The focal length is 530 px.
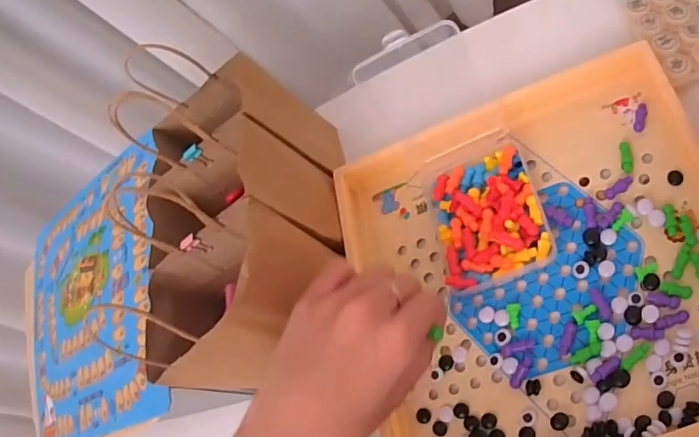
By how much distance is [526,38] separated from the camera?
0.457m

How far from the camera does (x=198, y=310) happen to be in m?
0.430

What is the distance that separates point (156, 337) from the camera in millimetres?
383

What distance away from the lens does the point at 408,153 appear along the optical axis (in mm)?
468

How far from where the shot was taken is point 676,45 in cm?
35.6

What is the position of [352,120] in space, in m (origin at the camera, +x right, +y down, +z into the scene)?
(0.002, -0.101, 0.540)

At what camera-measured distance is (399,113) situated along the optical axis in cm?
51.2

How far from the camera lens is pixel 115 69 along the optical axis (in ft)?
2.481

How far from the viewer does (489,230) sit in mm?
401

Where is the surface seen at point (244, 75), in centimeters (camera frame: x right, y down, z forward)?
(-9.2, -12.0, 43.1)

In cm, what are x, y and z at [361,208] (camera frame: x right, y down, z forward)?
(1.1, -1.0, 49.2)

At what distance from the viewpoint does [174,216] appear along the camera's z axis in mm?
418

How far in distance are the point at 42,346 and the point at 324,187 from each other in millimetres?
398
